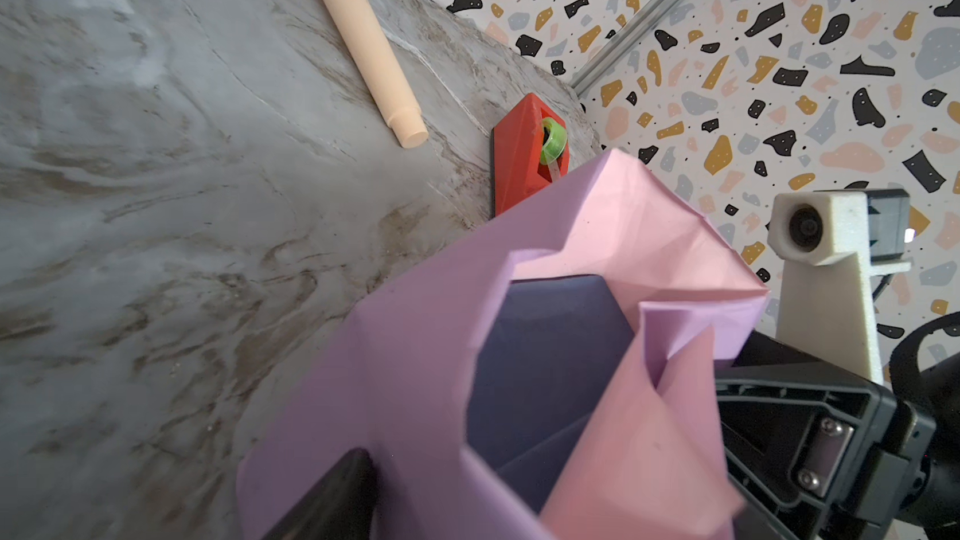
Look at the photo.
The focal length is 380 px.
depth of the green roll @ x=555, y=141 (cm) = 38.7
left/right shift for the green roll @ x=555, y=141 (cm) = 3.7 to the right
